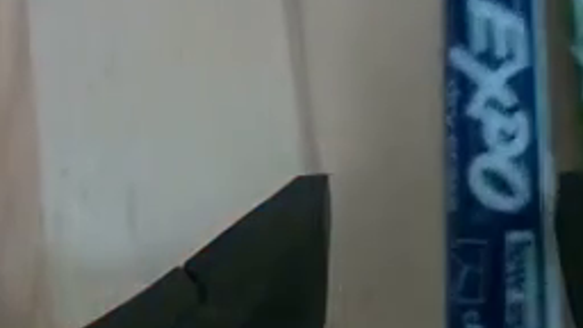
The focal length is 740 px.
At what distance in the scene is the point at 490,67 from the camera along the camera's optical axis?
0.358 feet

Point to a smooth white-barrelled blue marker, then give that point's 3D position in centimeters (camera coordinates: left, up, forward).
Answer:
[490, 158], at (-3.0, 0.1, 10.8)

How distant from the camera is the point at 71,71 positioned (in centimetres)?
13.0

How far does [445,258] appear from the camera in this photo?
12.4 cm

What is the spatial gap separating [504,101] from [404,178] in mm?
25

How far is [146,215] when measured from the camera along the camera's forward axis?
128 millimetres

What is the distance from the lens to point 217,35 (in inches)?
5.08

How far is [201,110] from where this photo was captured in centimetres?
12.8

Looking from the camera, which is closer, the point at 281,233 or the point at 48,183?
the point at 281,233

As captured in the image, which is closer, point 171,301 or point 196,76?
point 171,301

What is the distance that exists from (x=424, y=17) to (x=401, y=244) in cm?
4.0

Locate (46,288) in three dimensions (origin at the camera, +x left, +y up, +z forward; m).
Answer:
(0.039, -0.020, 0.128)

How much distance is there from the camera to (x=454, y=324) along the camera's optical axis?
0.110 meters

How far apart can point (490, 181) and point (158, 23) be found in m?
0.063

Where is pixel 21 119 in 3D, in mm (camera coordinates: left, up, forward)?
(45, 8, 130)

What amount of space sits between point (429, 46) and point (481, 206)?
33 millimetres

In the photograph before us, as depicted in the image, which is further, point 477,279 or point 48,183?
point 48,183

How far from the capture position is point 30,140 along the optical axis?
13.0cm
